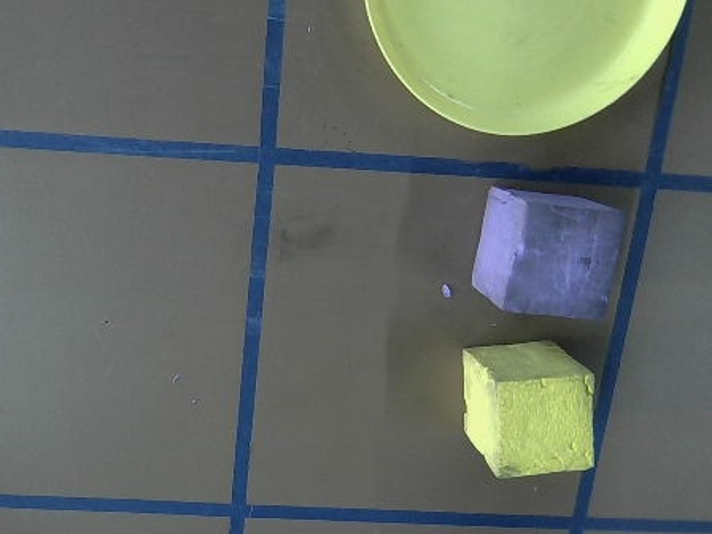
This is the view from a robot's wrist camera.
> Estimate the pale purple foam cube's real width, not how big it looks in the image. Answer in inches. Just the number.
3.0
